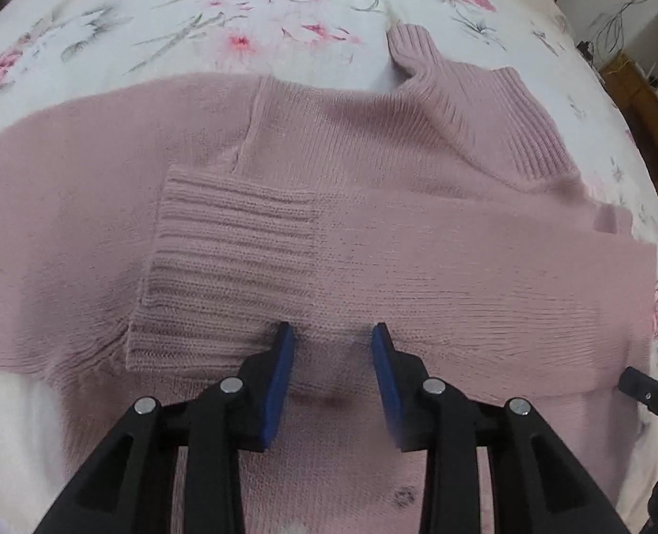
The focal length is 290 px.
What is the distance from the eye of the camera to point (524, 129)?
7.10 inches

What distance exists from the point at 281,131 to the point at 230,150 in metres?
0.028

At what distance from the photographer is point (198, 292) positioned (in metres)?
0.103

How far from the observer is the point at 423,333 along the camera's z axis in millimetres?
120

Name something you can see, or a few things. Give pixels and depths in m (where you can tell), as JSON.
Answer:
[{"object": "dusty-pink knitted sweater", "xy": [378, 149], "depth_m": 0.144}, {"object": "white floral-print bedsheet", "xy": [94, 22]}]

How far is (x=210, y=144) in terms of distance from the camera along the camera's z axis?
4.75 inches

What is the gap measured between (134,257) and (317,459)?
0.356 ft

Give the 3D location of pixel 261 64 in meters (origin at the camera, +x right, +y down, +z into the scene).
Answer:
(-0.042, -0.124, 0.143)

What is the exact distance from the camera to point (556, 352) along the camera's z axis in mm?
134

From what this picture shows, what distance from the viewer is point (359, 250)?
0.409ft

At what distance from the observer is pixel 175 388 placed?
93mm

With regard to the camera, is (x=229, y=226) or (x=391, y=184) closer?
(x=229, y=226)

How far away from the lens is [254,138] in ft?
0.419

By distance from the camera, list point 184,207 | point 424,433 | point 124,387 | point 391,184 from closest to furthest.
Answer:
point 424,433, point 124,387, point 184,207, point 391,184

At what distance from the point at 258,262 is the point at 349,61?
156 mm

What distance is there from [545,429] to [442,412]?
3.2cm

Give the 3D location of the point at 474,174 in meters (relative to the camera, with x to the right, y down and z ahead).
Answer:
(0.090, -0.057, 0.156)
